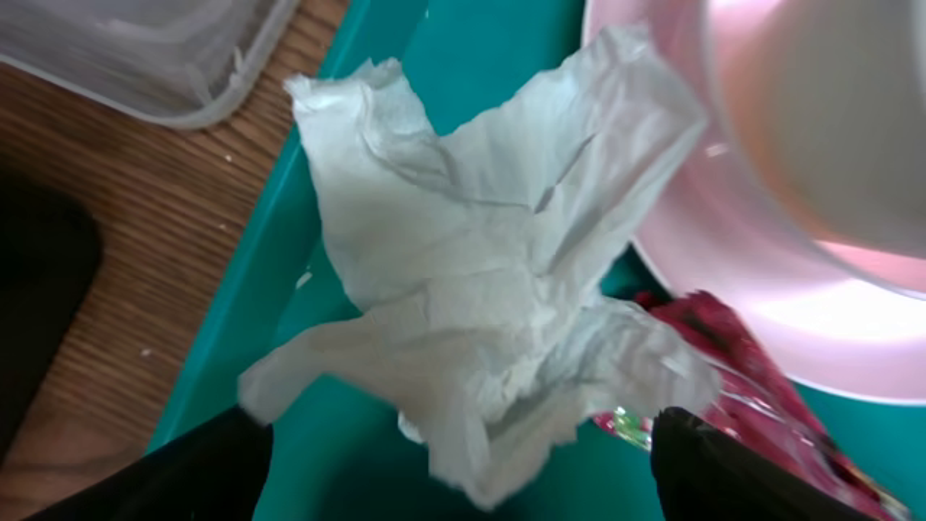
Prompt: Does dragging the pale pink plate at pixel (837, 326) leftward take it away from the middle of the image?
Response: No

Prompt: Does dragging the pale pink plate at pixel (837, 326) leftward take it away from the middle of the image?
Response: No

